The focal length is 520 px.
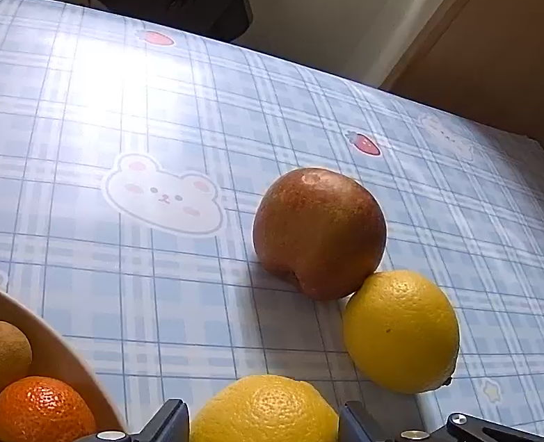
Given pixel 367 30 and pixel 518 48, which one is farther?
pixel 367 30

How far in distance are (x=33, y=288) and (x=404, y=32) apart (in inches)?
29.94

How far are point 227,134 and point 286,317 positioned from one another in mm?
133

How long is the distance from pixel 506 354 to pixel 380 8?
1.087m

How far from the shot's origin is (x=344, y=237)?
0.234m

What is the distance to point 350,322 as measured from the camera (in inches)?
9.35

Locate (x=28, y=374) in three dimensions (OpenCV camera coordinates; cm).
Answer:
(-8.4, 5.1, 15.9)

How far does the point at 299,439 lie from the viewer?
0.135m

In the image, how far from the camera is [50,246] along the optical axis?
0.219 metres

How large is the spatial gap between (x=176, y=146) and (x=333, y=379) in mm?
159

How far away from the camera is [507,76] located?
621 millimetres

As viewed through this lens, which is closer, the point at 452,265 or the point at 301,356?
the point at 301,356

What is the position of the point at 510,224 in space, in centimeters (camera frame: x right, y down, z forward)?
(21.5, -0.2, 43.6)

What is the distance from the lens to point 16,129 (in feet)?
0.835

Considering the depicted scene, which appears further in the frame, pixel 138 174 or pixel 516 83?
pixel 516 83

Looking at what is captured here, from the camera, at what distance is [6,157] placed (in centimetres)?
24.0

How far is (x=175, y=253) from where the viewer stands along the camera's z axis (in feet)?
0.815

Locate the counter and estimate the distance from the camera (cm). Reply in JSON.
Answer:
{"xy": [9, 153], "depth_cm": 24.2}
